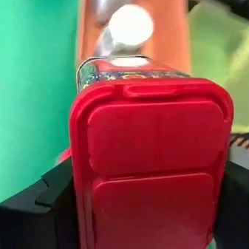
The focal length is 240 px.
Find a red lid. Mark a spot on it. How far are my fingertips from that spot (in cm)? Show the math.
Where the fingertips would meet: pixel (142, 159), depth ≈ 11.0 cm
Red lid: pixel (151, 142), depth ≈ 6.9 cm
Forward = object depth - fingertip depth = 6.9 - 11.0 = -4.1 cm
Right of the fingertips ≈ -0.1 cm
Down from the fingertips ≈ -1.2 cm
Distance = √(forward² + right² + down²) = √((-4.1)² + (-0.1)² + (-1.2)²) = 4.3 cm
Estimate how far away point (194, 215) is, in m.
0.080
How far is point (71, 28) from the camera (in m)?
0.364
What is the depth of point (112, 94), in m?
0.064
